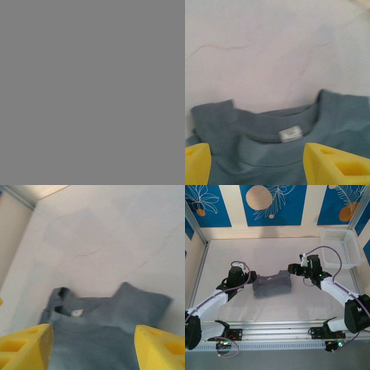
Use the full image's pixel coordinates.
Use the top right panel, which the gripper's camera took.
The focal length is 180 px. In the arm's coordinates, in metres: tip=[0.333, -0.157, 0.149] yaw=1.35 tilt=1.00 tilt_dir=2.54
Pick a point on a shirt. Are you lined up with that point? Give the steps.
Shirt: at (263, 158)
Spot straight below the gripper: (198, 162)
Offset right in the image: about 0.061 m
Offset up in the image: about 0.004 m
Image right, in the arm's axes = (cos(yaw), sin(yaw)) = (cos(1.35), sin(1.35)) = (0.219, 0.976)
Image up, in the arm's axes = (-sin(yaw), cos(yaw)) = (-0.976, 0.219)
Move = offset right * image right + offset up * image up = 0.061 * (0.219, 0.976) + 0.004 * (-0.976, 0.219) = (0.009, 0.060) m
Goal = tip + move = (0.333, -0.157) + (0.009, 0.060) = (0.342, -0.097) m
Length of the move = sqrt(0.009^2 + 0.060^2) = 0.061 m
Lined up (within 0.02 m)? 0.061 >= 0.02, so no
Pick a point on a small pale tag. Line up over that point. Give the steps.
Small pale tag: at (290, 134)
Spot straight below the gripper: (198, 162)
Offset right in the image: about 0.101 m
Offset up in the image: about 0.033 m
Image right, in the arm's axes = (cos(yaw), sin(yaw)) = (cos(1.35), sin(1.35)) = (0.219, 0.976)
Image up, in the arm's axes = (-sin(yaw), cos(yaw)) = (-0.976, 0.219)
Move = offset right * image right + offset up * image up = 0.101 * (0.219, 0.976) + 0.033 * (-0.976, 0.219) = (-0.010, 0.106) m
Goal = tip + move = (0.333, -0.157) + (-0.010, 0.106) = (0.323, -0.051) m
Length of the move = sqrt((-0.010)^2 + 0.106^2) = 0.106 m
Already lined up (within 0.02 m)? 0.106 >= 0.02, so no
